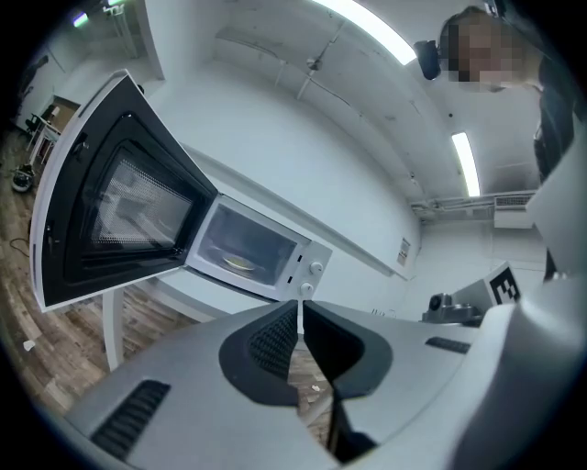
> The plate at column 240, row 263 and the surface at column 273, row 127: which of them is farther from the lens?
The surface at column 273, row 127.
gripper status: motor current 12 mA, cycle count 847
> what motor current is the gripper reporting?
The gripper is reporting a motor current of 12 mA.
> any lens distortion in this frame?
Yes, strong fisheye distortion
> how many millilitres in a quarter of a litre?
250 ml
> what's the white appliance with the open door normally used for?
It's a microwave, used for heating food.
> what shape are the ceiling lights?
They're long, narrow strips.
